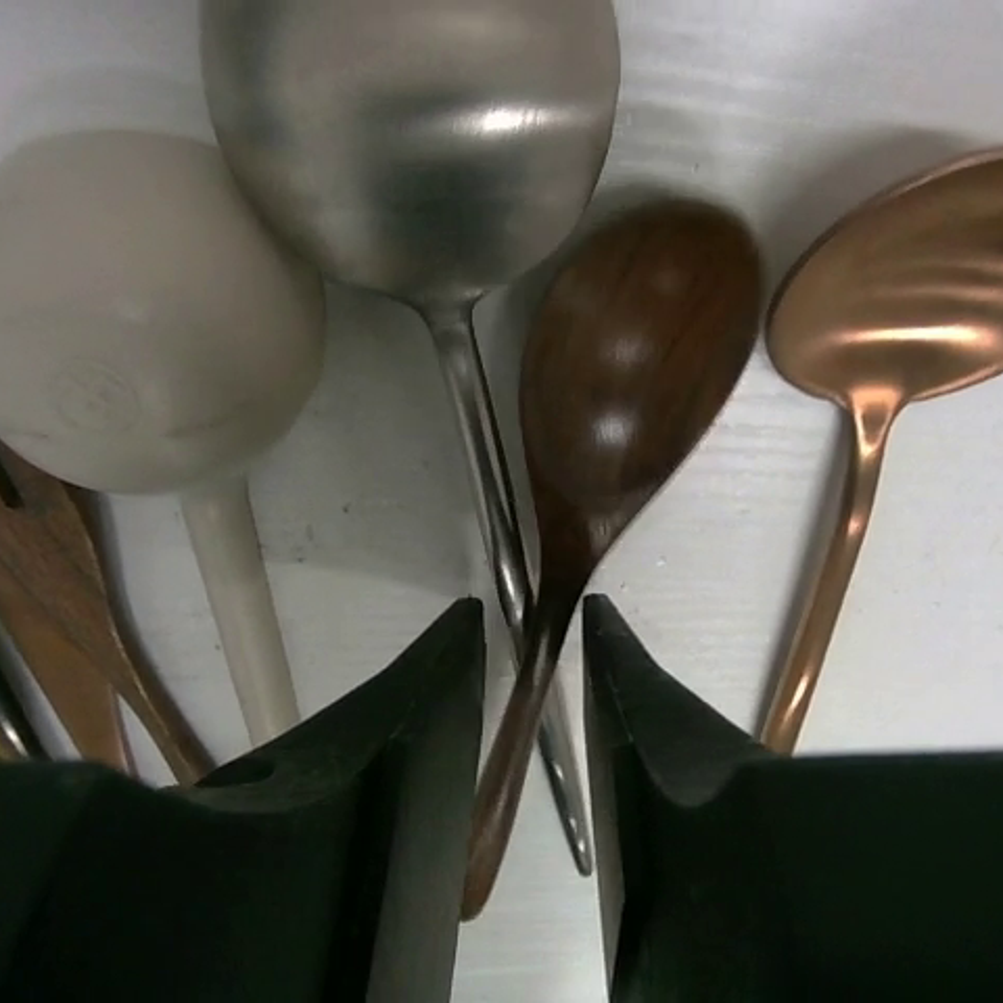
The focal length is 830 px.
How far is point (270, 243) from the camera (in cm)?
10.3
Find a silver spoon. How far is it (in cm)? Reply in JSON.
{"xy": [412, 126], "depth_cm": 8.7}
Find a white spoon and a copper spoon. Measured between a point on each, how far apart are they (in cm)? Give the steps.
White spoon: pixel (130, 314), depth ~ 9.4 cm
Copper spoon: pixel (955, 262), depth ~ 11.2 cm
Difference across the image ~ 10.4 cm
Depth difference = 11.2 - 9.4 = 1.8 cm
Straight-line distance = sqrt(difference across the image**2 + depth difference**2) = sqrt(10.4**2 + 1.8**2) = 10.6 cm
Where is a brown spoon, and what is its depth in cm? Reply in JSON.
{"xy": [642, 356], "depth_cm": 11.0}
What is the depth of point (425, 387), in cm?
12.8
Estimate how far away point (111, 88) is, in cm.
10.0
